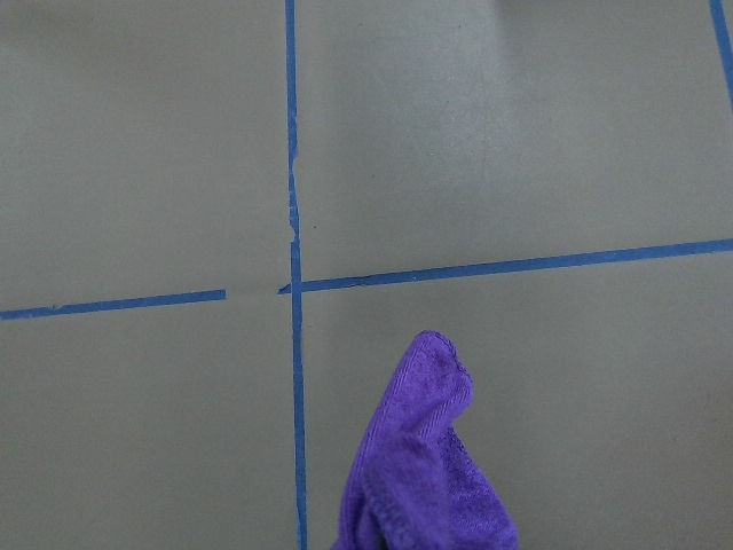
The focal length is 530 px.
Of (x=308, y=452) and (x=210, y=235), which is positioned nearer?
(x=308, y=452)

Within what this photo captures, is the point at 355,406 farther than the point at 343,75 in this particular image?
No

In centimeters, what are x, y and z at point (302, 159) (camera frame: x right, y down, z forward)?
(-6.4, -11.2, 52.4)

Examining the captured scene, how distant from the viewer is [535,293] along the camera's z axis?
1.498 feet

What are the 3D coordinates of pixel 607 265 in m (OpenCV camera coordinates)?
(0.203, -0.007, 0.449)

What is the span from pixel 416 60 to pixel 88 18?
0.39 metres

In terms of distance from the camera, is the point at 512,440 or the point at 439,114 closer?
the point at 512,440

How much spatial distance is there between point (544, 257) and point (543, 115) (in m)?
0.13

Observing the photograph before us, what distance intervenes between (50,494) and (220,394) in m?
0.20

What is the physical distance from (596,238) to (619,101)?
12.8cm

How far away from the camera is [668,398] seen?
0.42 metres

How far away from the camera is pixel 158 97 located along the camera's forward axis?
571mm

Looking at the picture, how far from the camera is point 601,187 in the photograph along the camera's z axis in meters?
0.46

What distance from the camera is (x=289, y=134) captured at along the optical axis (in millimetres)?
532

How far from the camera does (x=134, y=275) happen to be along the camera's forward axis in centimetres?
53.8

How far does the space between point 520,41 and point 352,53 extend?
0.538ft

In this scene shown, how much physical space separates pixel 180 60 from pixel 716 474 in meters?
0.63

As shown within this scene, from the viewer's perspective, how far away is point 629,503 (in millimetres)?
413

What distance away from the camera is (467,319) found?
464 millimetres

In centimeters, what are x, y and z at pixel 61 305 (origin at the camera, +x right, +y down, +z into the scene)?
(-31.8, 3.3, 54.9)

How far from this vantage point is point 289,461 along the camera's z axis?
0.47 metres

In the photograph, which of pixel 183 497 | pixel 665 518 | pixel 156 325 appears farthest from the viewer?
pixel 156 325

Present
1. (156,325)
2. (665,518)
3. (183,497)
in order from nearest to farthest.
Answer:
(665,518)
(183,497)
(156,325)
